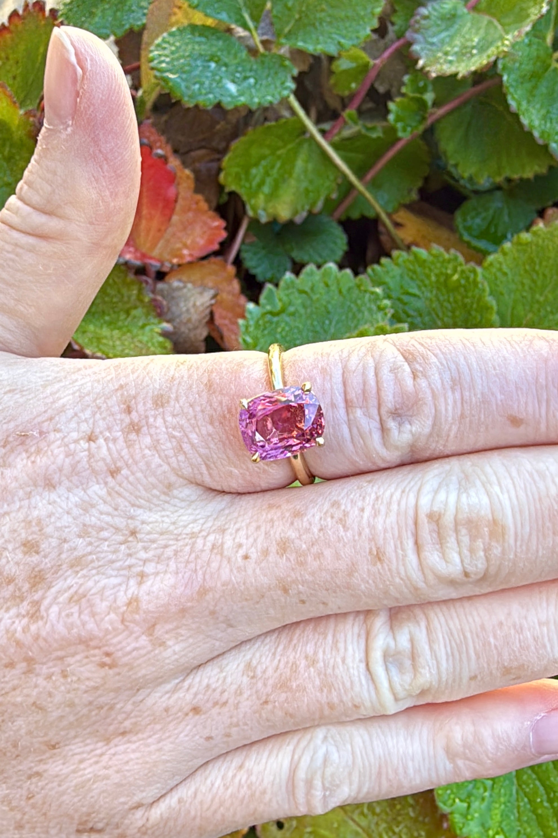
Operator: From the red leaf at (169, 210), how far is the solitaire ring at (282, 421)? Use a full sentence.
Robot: A string stretched from the red leaf at (169, 210) to the solitaire ring at (282, 421) would measure 7.3cm.
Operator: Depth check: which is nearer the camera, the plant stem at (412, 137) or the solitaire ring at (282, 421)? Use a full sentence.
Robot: Of the plant stem at (412, 137) and the solitaire ring at (282, 421), the camera is closer to the solitaire ring.
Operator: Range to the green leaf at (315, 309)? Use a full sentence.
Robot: The distance from the camera to the green leaf at (315, 309) is 19.7cm.
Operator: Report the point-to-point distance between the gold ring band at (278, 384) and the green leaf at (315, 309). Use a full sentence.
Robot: The estimated distance from the green leaf at (315, 309) to the gold ring band at (278, 384) is 5.0cm.
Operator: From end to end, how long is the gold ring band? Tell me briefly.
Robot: Physically, the gold ring band is about 2.0cm in length.
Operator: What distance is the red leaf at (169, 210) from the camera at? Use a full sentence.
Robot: From the look of it, the red leaf at (169, 210) is 20.4cm from the camera.
